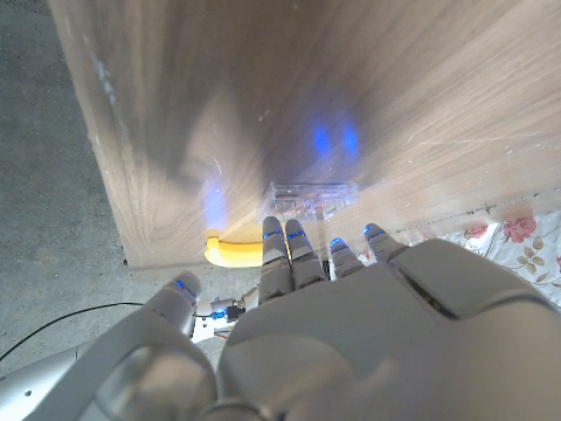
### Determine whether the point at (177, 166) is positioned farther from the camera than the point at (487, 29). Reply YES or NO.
YES.

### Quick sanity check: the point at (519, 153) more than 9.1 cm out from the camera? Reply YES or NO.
YES.

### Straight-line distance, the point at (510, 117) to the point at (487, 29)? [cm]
Close to 7.7 cm.

